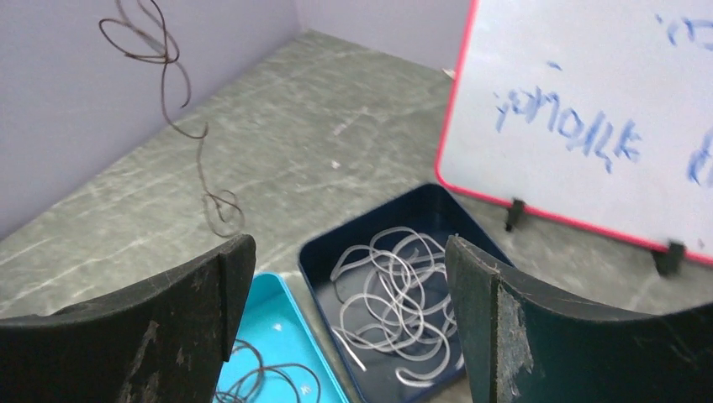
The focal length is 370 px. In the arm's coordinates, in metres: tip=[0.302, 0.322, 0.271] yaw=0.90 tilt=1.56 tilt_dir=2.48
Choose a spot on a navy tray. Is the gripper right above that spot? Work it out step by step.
Navy tray: pixel (426, 210)
Spot straight below the gripper: (389, 389)
Offset right in the image ≈ 0.055 m
Offset up in the image ≈ 0.202 m
Image right, in the arm's axes = (cos(yaw), sin(yaw)) = (cos(0.90), sin(0.90)) = (0.622, 0.783)
Image up, in the arm's axes = (-sin(yaw), cos(yaw)) = (-0.783, 0.622)
Move = offset right × image right + offset up × image up = 0.055 × (0.622, 0.783) + 0.202 × (-0.783, 0.622) = (-0.124, 0.169) m
Target = tip + move = (0.302, 0.322) + (-0.124, 0.169) = (0.178, 0.491) m
Distance to move = √((-0.124)² + 0.169²) = 0.210 m
Lined up (within 0.02 m)? 0.210 ≥ 0.02, so no
